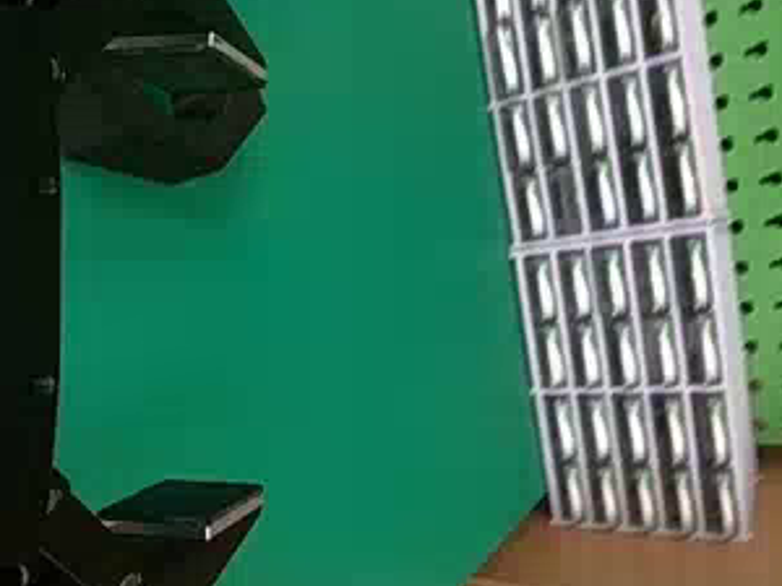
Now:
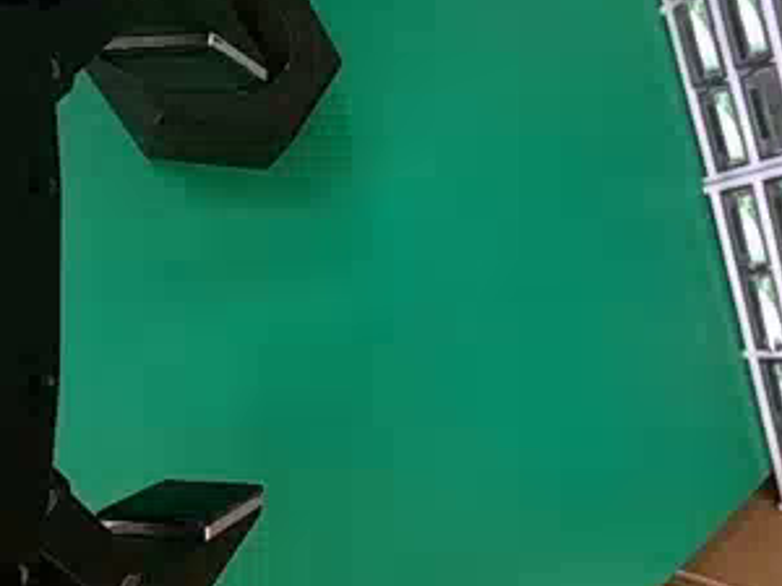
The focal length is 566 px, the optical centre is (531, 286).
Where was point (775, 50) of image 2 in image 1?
[572, 156]
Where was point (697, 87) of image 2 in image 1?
[512, 172]
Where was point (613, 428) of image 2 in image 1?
[432, 446]
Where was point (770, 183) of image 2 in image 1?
[562, 255]
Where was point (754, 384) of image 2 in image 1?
[538, 417]
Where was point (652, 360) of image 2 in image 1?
[465, 390]
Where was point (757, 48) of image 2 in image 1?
[560, 152]
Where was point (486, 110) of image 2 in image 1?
[353, 163]
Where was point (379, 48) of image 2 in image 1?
[273, 95]
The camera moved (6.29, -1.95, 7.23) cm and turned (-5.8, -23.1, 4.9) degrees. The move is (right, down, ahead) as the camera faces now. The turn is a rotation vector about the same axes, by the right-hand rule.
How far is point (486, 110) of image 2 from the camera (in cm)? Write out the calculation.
Match in image 1: (353, 163)
Lens distortion: small
Corrected for the turn = (353, 163) rotated by (5.8, 23.1, -4.9) degrees = (573, 114)
Disparity in x = 573 - 486 = 87 px
Pixels from centre = 573 - 531 = 42 px
Depth = (focal length · move right - pixels from centre · move ahead) / disparity = (566 · 6.29 - 42 · 7.23) / 87 = (3560.14 - 303.66) / 87 = 3256.48 / 87 = 37.4 cm
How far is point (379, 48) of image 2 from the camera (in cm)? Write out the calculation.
Match in image 1: (273, 95)
Lens distortion: small
Corrected for the turn = (273, 95) rotated by (5.8, 23.1, -4.9) degrees = (496, 63)
Disparity in x = 496 - 379 = 117 px
Pixels from centre = 496 - 531 = -35 px
Depth = (focal length · move right - pixels from centre · move ahead) / disparity = (566 · 6.29 - (-35) · 7.23) / 117 = (3560.14 - (-253.05)) / 117 = 3813.19 / 117 = 32.6 cm
